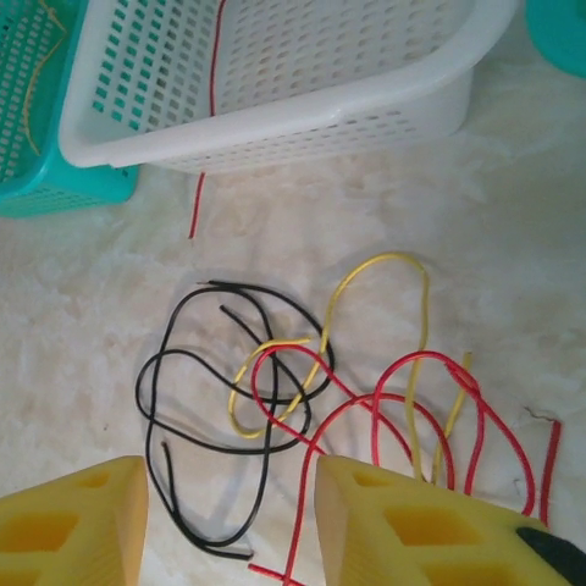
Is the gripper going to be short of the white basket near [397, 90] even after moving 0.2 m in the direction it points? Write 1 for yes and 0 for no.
0

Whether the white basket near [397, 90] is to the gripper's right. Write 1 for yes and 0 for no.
1

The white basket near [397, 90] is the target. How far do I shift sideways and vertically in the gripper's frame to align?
right by 0.063 m; up by 0.065 m

